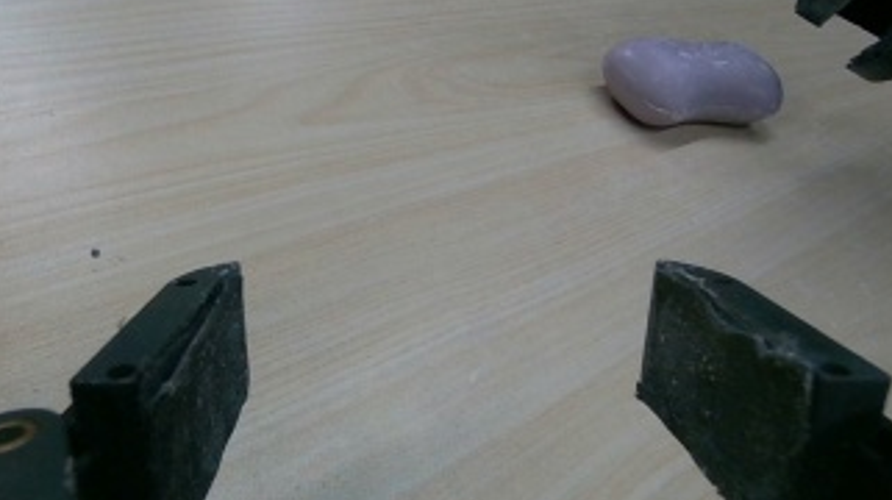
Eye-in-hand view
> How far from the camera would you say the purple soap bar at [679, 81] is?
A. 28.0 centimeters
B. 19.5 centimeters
A
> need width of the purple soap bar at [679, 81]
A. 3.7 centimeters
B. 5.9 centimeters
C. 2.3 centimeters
A
